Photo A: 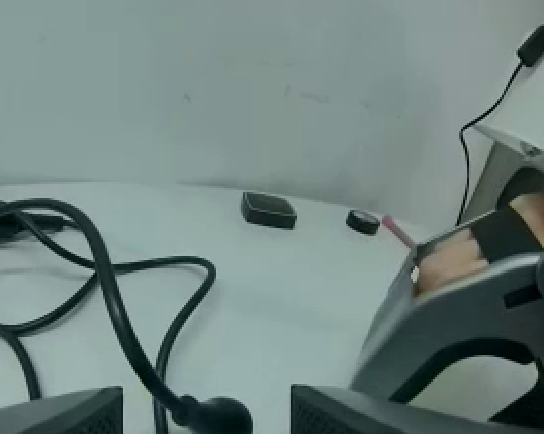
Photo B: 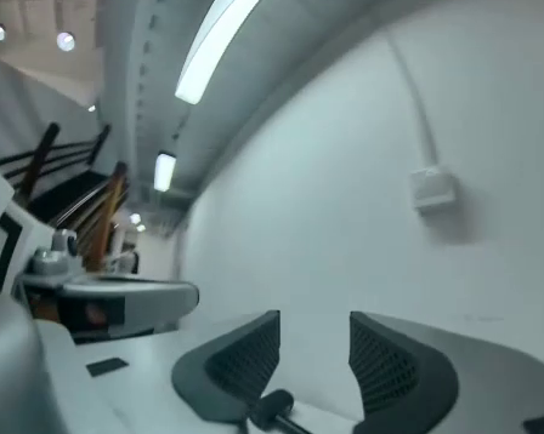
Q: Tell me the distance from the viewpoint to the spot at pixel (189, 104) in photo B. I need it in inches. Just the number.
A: 64.4
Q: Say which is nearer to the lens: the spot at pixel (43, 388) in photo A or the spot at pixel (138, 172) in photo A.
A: spot at pixel (43, 388) in photo A
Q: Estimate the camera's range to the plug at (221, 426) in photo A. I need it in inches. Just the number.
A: 4.5
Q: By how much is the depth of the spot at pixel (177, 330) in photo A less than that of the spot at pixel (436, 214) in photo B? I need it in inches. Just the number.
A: 3.9
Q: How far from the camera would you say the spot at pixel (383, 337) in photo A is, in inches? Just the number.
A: 4.5
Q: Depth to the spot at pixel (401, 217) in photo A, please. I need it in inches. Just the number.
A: 29.2
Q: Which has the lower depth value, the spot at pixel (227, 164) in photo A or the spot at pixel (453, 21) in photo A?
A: spot at pixel (227, 164) in photo A
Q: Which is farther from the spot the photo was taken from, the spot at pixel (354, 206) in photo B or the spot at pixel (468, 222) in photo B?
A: spot at pixel (354, 206) in photo B
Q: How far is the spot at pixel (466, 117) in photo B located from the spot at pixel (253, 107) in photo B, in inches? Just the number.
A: 66.5
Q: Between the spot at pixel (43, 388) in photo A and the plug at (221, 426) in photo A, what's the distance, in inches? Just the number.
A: 3.8
